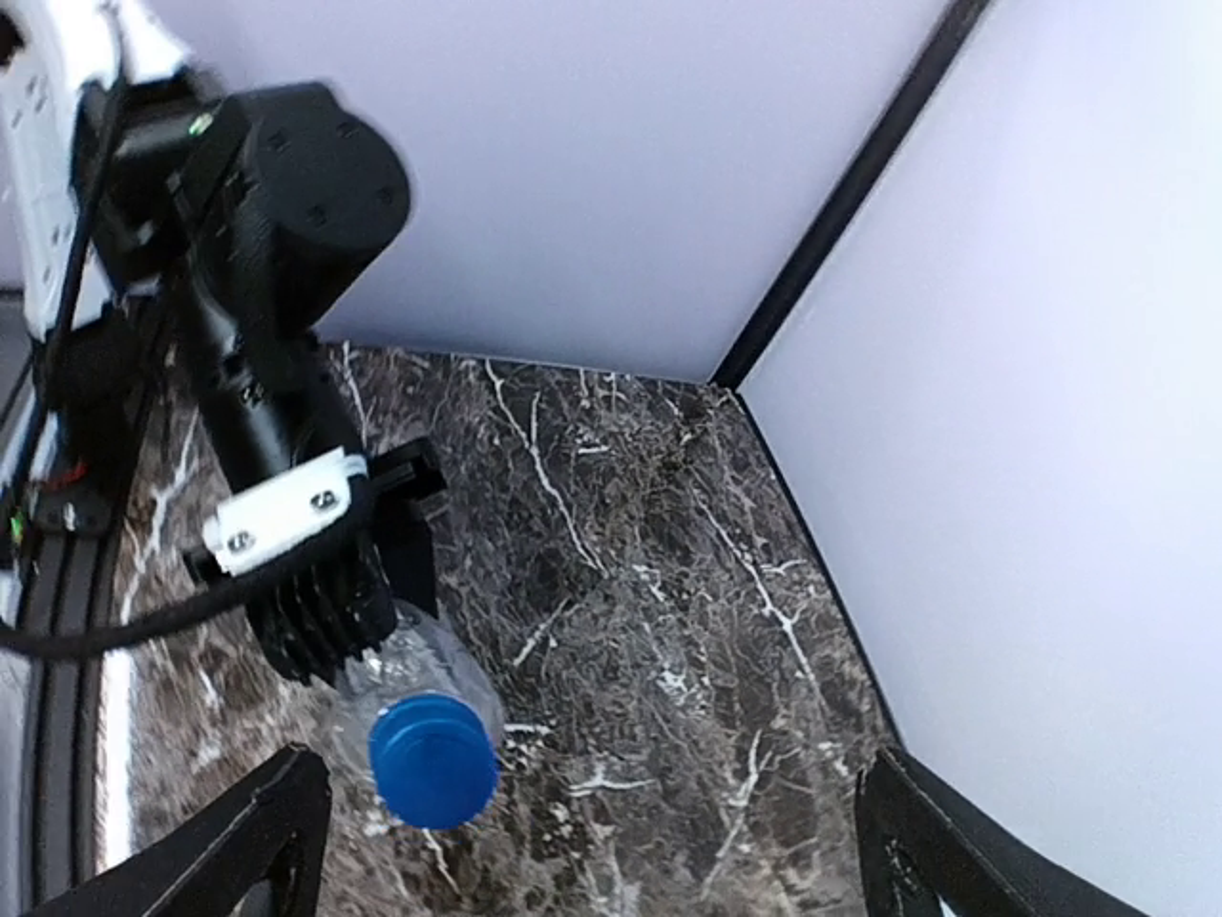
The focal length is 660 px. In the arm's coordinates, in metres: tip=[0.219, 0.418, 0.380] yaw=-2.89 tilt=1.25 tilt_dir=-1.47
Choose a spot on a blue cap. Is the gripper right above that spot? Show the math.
Blue cap: pixel (430, 746)
Where the gripper would land: (367, 910)
Offset right in the picture ≈ -0.018 m, after correcting for the viewing angle (in raw pixels, the point is right of the landing spot)
Offset up in the picture ≈ 0.021 m
Picture right, in the arm's axes = (cos(yaw), sin(yaw)) = (cos(-2.89), sin(-2.89)) = (-0.969, -0.249)
Picture up, in the arm's axes = (-sin(yaw), cos(yaw)) = (0.249, -0.969)
Move = offset right × picture right + offset up × picture up = -0.018 × (-0.969, -0.249) + 0.021 × (0.249, -0.969) = (0.023, -0.016) m
Goal = tip + move = (0.219, 0.418) + (0.023, -0.016) = (0.242, 0.402) m
Length of the move = √(0.023² + (-0.016)²) = 0.028 m
Lined up (within 0.02 m)? 0.028 ≥ 0.02, so no
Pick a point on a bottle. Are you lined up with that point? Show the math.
Bottle: pixel (417, 711)
Where the gripper would land: (367, 910)
Offset right in the picture ≈ -0.022 m, after correcting for the viewing angle (in raw pixels, the point is right of the landing spot)
Offset up in the picture ≈ 0.029 m
Picture right, in the arm's axes = (cos(yaw), sin(yaw)) = (cos(-2.89), sin(-2.89)) = (-0.969, -0.249)
Picture up, in the arm's axes = (-sin(yaw), cos(yaw)) = (0.249, -0.969)
Move = offset right × picture right + offset up × picture up = -0.022 × (-0.969, -0.249) + 0.029 × (0.249, -0.969) = (0.029, -0.023) m
Goal = tip + move = (0.219, 0.418) + (0.029, -0.023) = (0.248, 0.395) m
Length of the move = √(0.029² + (-0.023)²) = 0.037 m
Lined up (within 0.02 m)? 0.037 ≥ 0.02, so no
